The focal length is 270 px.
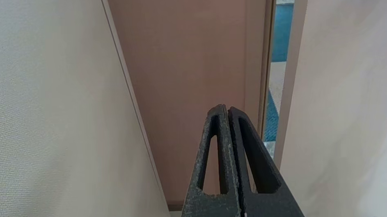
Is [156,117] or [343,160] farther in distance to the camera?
[156,117]

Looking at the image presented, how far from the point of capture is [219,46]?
76.6cm

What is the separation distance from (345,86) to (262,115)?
285 millimetres

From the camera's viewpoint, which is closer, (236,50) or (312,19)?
(312,19)

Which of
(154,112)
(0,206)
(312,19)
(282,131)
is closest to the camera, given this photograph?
(0,206)

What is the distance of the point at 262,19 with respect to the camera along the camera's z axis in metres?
0.718

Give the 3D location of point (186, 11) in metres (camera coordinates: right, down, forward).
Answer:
(-0.019, -0.254, 0.714)

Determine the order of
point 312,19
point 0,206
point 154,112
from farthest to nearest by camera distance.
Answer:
point 154,112, point 312,19, point 0,206

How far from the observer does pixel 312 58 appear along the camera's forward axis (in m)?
0.544

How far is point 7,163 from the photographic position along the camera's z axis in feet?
0.918

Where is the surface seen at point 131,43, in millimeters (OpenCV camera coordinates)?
(-172, -180, 760)

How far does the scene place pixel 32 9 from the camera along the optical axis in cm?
35.8

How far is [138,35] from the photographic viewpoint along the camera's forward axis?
74.6cm

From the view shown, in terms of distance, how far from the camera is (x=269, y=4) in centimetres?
68.8

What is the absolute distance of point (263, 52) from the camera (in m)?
0.756

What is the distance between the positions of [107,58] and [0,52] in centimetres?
30.3

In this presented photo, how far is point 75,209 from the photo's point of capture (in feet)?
1.277

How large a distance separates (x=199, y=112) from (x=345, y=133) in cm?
43.8

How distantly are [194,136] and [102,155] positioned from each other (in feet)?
1.576

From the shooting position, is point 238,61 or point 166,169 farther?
point 166,169

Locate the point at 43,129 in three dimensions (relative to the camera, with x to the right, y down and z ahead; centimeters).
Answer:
(-19.2, 2.7, 34.6)

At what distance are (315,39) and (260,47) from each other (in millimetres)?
242

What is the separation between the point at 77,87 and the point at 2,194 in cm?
21.4
